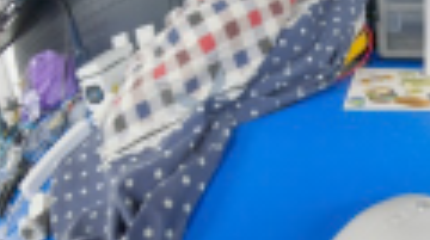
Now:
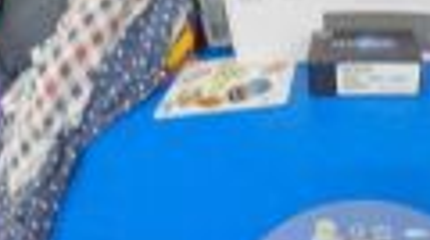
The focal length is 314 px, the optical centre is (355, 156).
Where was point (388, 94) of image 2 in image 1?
out of view
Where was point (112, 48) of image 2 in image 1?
[294, 24]
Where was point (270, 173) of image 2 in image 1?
out of view
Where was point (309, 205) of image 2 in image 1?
out of view
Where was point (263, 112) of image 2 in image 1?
out of view
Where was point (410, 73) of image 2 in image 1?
out of view
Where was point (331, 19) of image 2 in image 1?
out of view
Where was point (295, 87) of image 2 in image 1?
out of view
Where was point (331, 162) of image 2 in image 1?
out of view
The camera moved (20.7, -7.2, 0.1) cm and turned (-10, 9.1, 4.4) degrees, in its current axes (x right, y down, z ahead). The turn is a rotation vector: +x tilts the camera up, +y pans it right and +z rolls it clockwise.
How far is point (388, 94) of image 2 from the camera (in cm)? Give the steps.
In image 1: out of view, so can't triangulate
Depth ~ 40.2 cm
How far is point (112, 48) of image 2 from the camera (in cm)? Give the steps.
In image 1: (294, 24)
Lens distortion: too large to triangulate
Depth ~ 34.3 cm
